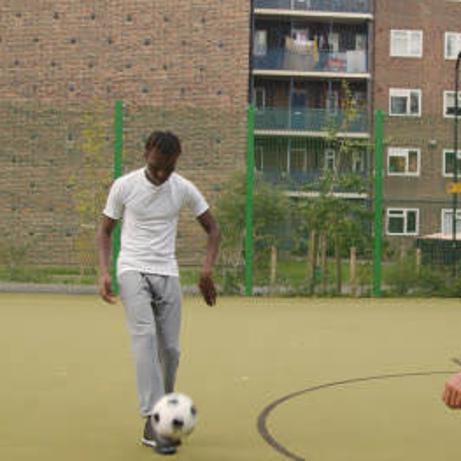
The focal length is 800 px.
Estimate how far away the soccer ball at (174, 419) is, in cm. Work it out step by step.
Opposite edges: (174, 392), (174, 440)
Real span ~ 23.7 cm
Span in pixels = 440 - 392 = 48 px
Depth = focal length * real span / span in pixels = 800 * 23.7 / 48 = 395.0 cm
